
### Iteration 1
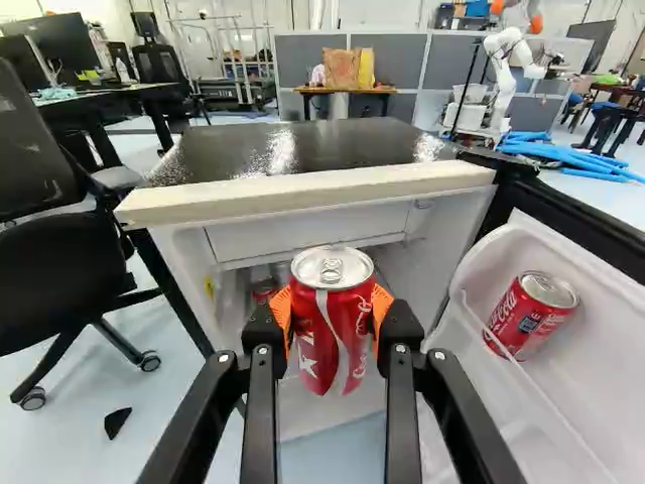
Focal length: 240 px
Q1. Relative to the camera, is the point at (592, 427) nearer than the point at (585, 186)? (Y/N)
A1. Y

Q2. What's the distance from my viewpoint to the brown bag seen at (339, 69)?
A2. 2.2 m

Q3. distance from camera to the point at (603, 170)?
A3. 2.4 m


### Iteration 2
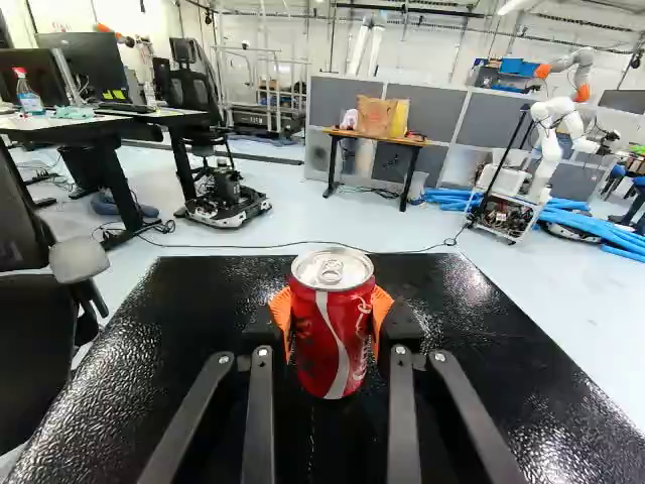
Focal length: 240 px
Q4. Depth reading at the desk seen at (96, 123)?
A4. 1.3 m

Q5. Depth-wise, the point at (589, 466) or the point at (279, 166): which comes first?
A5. The point at (589, 466)


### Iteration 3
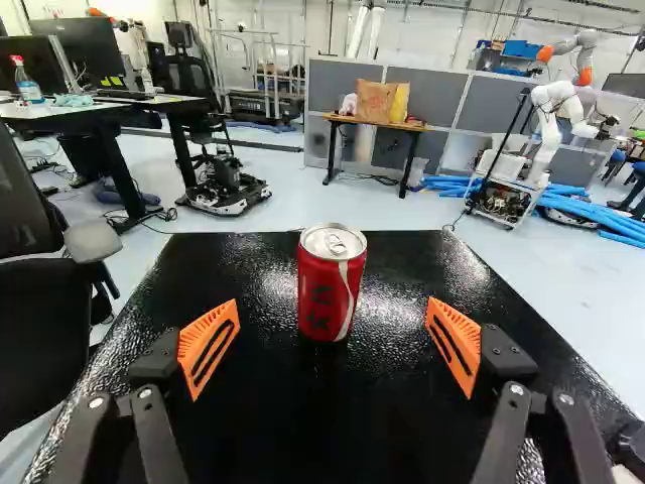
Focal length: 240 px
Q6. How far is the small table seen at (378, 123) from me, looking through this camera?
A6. 2.1 m

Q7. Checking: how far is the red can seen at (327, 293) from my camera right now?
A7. 0.2 m

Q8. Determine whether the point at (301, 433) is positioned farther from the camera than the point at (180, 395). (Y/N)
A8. Y


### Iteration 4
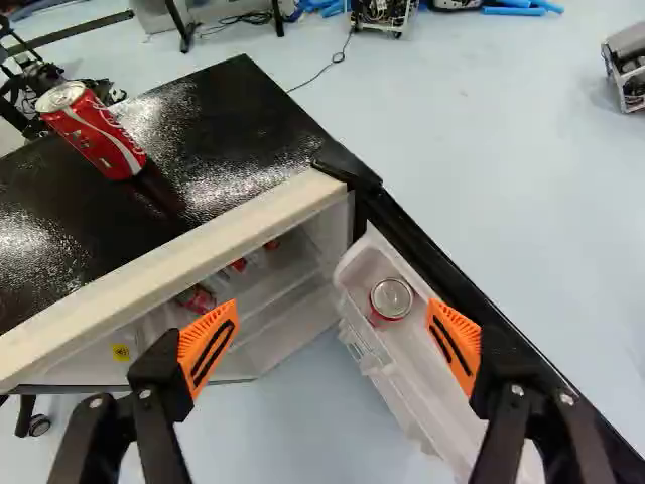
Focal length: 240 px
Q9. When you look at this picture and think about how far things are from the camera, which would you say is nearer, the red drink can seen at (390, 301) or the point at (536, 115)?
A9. The red drink can seen at (390, 301)


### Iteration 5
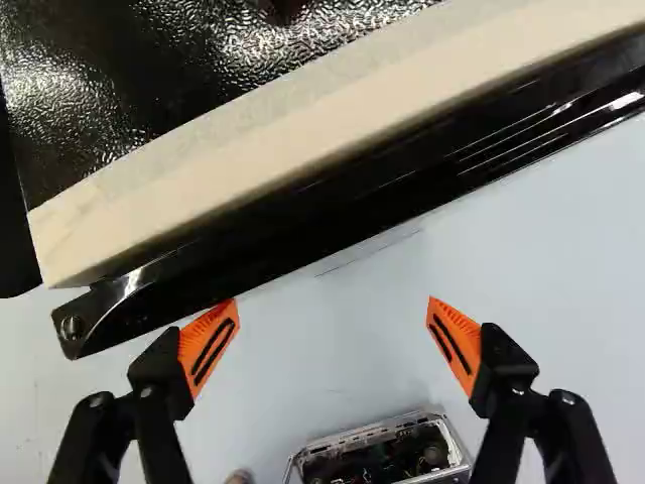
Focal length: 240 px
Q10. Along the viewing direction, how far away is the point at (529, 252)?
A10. 0.9 m

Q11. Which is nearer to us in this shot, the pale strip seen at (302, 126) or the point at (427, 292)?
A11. The pale strip seen at (302, 126)

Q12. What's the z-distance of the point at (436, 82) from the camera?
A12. 0.1 m

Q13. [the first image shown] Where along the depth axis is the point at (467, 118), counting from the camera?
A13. 2.3 m

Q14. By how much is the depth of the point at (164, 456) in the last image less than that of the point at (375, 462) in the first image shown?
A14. 0.6 m

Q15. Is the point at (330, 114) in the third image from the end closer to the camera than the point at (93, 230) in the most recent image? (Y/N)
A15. N

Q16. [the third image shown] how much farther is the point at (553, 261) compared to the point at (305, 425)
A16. 1.7 m

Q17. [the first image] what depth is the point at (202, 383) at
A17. 0.1 m

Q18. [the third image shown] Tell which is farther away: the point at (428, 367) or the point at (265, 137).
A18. The point at (265, 137)

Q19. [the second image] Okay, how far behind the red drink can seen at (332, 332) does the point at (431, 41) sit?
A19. 5.4 m

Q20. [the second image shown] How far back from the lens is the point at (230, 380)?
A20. 0.1 m

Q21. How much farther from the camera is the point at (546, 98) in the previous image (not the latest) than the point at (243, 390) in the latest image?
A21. 0.7 m

